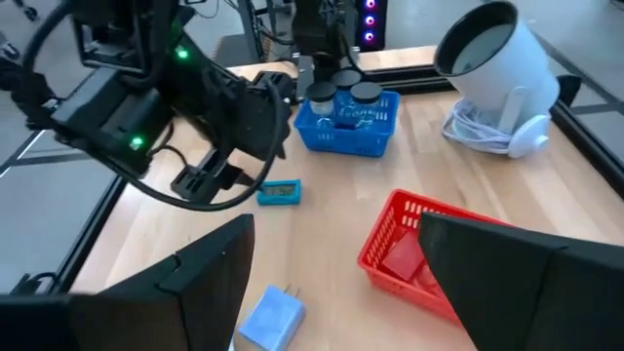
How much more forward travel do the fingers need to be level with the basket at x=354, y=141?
Roughly 14.8in.
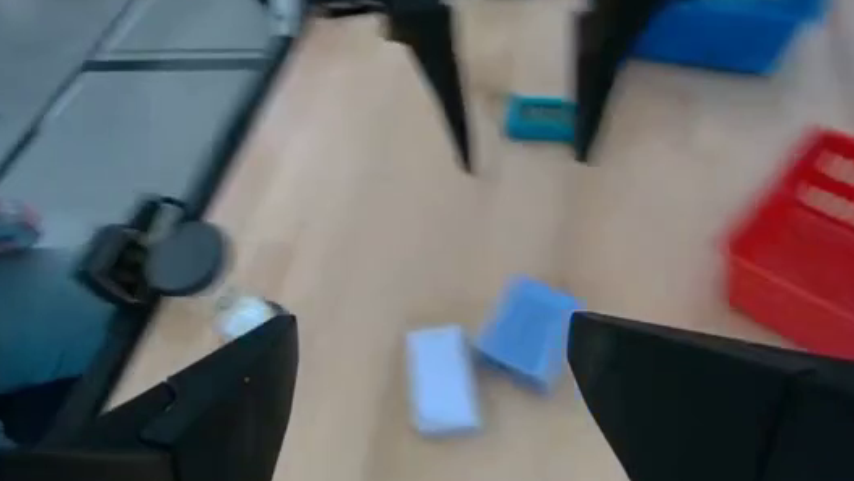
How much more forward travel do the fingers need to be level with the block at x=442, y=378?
Roughly 6.6in.
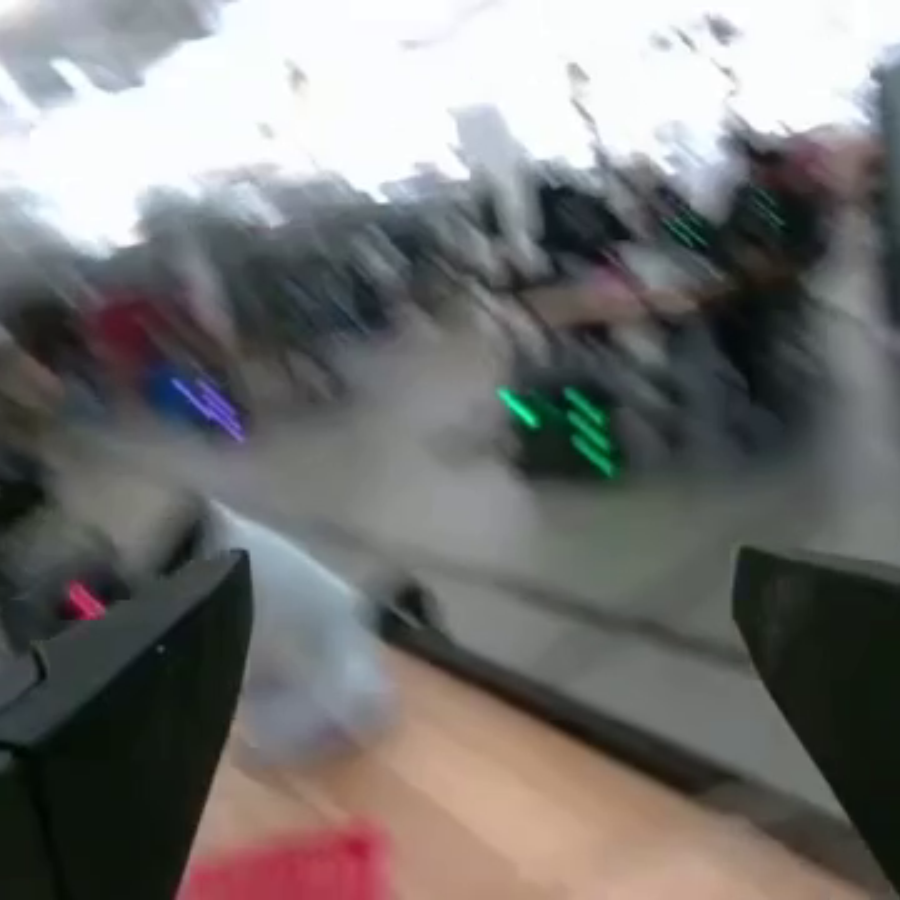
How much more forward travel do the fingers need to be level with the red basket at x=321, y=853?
Roughly 8.9in.
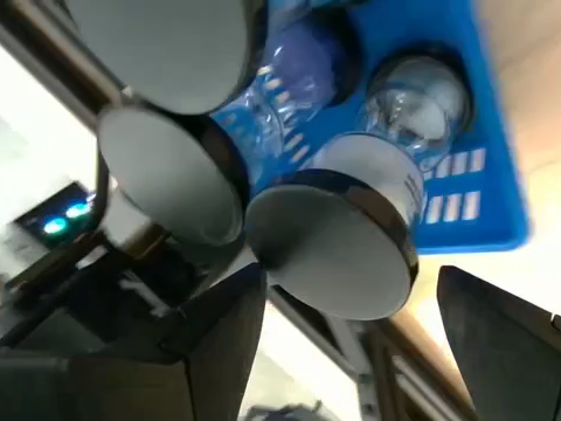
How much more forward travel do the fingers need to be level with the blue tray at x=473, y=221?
Roughly 1.0in.
